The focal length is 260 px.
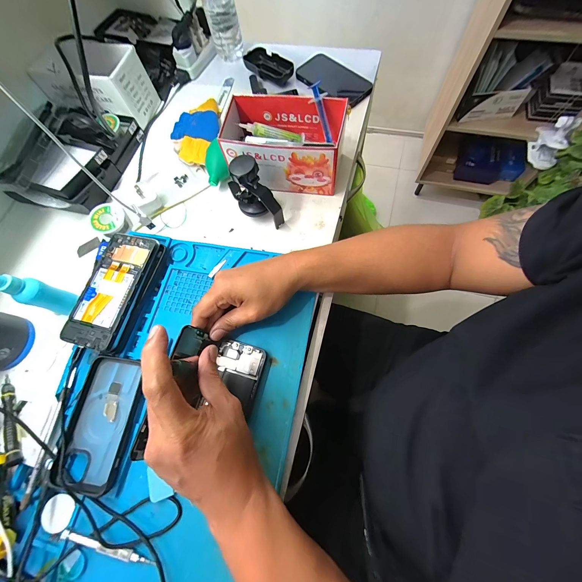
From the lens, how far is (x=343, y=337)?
0.54m

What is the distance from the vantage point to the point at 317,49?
0.56 metres

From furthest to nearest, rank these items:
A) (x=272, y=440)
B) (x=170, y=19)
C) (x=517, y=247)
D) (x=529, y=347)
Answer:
1. (x=170, y=19)
2. (x=272, y=440)
3. (x=517, y=247)
4. (x=529, y=347)

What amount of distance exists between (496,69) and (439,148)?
0.959 ft

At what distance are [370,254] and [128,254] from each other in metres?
0.34

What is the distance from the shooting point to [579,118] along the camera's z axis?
0.75 metres

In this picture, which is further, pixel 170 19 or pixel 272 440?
pixel 170 19

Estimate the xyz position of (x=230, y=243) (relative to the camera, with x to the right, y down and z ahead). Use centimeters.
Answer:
(-9.7, -7.7, 42.2)

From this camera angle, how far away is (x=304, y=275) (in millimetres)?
321

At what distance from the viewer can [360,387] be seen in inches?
19.02

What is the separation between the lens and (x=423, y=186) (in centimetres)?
120.1

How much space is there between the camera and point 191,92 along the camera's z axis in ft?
1.88

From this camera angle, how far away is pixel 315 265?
0.32 meters

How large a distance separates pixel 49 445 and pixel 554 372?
1.710ft

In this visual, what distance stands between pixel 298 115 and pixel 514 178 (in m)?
1.16

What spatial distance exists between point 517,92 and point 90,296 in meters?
1.25

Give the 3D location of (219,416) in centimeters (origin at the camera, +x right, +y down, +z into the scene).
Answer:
(-6.3, 11.1, 23.2)

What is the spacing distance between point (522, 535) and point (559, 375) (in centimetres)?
10.9

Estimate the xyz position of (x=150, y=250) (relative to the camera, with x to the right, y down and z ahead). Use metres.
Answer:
(-0.205, -0.060, 0.384)

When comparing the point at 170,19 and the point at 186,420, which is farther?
the point at 170,19

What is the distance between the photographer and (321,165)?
37.4 centimetres

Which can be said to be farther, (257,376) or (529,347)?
(257,376)

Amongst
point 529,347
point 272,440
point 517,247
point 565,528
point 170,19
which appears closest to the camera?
point 565,528
